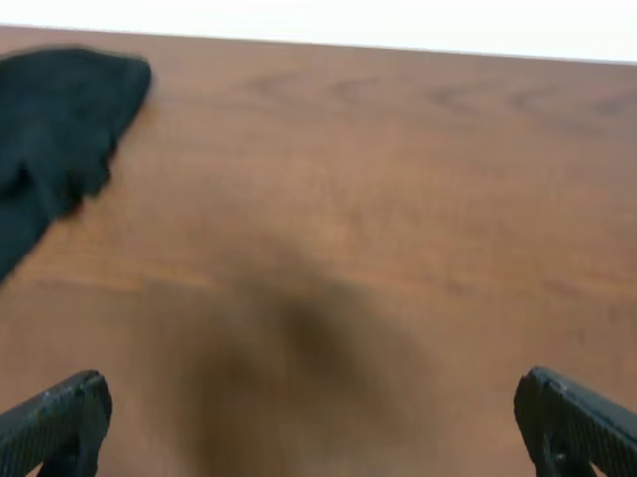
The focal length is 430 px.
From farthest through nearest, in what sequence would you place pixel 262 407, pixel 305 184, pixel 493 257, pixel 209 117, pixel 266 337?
pixel 209 117
pixel 305 184
pixel 493 257
pixel 266 337
pixel 262 407

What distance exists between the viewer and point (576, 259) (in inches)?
14.08

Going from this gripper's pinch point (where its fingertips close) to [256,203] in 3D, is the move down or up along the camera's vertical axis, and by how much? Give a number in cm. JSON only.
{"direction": "up", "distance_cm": 6.3}

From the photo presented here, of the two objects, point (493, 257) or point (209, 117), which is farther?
point (209, 117)

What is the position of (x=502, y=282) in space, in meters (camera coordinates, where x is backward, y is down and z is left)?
(-0.337, 0.035, -0.143)

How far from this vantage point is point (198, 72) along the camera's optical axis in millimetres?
466

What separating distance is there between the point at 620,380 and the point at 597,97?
14.30 inches

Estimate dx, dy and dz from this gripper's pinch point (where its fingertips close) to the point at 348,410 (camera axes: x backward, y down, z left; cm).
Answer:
(-17.2, 7.3, -2.0)

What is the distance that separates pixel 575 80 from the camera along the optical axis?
52.8cm

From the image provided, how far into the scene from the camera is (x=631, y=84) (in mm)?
533

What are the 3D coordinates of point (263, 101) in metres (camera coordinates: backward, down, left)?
(-0.446, -0.142, 0.057)

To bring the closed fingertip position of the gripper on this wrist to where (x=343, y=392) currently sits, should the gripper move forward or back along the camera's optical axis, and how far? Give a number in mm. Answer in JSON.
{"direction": "forward", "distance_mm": 178}

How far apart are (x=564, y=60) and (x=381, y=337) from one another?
1.572ft

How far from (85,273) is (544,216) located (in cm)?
37.9

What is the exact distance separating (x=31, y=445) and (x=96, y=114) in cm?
37.1

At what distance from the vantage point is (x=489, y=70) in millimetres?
523

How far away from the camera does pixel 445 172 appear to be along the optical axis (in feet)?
1.330

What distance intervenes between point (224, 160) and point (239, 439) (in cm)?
23.5

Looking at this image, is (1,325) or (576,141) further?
(576,141)

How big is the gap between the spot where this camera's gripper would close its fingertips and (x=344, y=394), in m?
0.190

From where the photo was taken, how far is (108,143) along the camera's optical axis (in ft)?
1.202

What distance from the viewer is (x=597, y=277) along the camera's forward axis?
34.8 centimetres

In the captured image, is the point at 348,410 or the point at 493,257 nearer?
the point at 348,410

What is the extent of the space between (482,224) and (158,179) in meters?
0.280

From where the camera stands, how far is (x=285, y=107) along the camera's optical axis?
443 mm

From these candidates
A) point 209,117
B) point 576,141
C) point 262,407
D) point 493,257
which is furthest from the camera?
point 576,141

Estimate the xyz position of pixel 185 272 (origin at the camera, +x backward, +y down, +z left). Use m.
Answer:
(-0.315, 0.025, 0.098)
